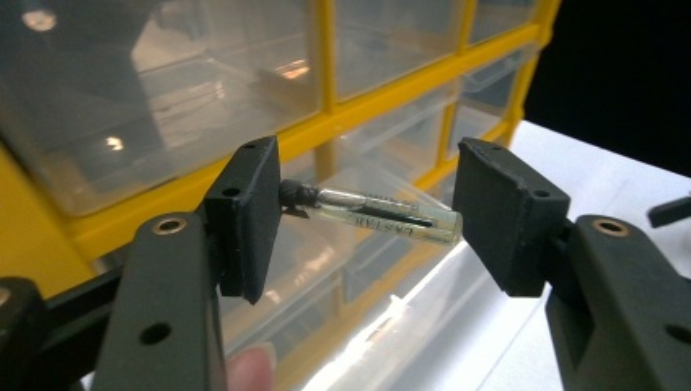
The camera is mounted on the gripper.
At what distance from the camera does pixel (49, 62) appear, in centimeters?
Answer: 10.6
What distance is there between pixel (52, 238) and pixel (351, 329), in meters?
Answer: 0.249
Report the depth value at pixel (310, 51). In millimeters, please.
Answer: 164
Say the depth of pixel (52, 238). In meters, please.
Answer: 0.114
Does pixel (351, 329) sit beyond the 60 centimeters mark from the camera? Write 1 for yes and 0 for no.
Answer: 0
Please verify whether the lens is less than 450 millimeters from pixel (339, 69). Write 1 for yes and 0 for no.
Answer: 1
